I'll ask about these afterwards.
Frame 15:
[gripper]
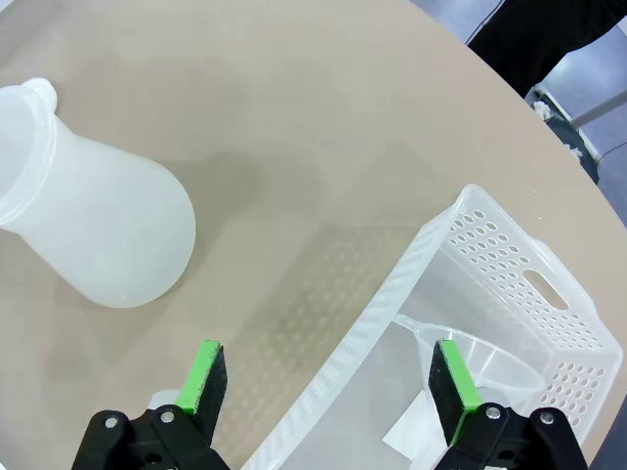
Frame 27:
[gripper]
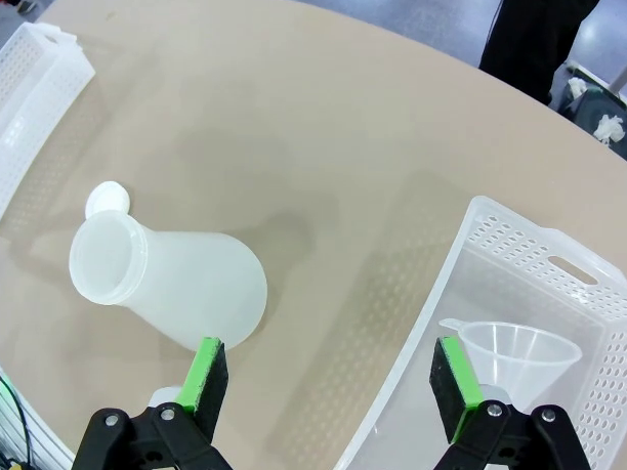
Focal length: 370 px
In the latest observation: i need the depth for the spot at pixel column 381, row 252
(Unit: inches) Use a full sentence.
From where the picture was taken, the spot at pixel column 381, row 252 is about 12.7 inches away.
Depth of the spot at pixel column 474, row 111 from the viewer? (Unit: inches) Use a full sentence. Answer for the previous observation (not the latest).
The range from the camera to the spot at pixel column 474, row 111 is 12.4 inches.
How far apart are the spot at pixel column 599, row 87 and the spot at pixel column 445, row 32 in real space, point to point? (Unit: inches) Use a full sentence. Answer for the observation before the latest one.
Going straight from the spot at pixel column 599, row 87 to the spot at pixel column 445, row 32 covers 67.6 inches.
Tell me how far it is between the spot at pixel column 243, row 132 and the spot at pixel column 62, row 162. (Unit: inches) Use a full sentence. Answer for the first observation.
The vector from the spot at pixel column 243, row 132 to the spot at pixel column 62, row 162 has a length of 7.2 inches.
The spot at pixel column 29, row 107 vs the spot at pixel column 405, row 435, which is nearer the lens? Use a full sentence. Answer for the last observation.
Comparing the spot at pixel column 29, row 107 with the spot at pixel column 405, row 435, the nearer to the camera is the spot at pixel column 405, row 435.
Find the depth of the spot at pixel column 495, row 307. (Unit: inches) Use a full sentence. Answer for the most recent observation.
The estimated depth of the spot at pixel column 495, row 307 from the camera is 11.8 inches.
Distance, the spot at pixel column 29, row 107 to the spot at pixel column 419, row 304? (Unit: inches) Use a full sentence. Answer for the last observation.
The direct distance between the spot at pixel column 29, row 107 and the spot at pixel column 419, row 304 works out to 19.8 inches.
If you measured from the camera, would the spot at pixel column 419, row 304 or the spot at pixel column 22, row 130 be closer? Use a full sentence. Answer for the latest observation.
Between the spot at pixel column 419, row 304 and the spot at pixel column 22, row 130, the one that comes first in depth is the spot at pixel column 419, row 304.
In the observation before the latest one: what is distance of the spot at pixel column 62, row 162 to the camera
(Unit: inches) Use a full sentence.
From where the picture was taken, the spot at pixel column 62, row 162 is about 4.1 inches away.
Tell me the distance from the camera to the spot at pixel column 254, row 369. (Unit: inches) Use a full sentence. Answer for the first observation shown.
The spot at pixel column 254, row 369 sits 9.8 inches from the camera.
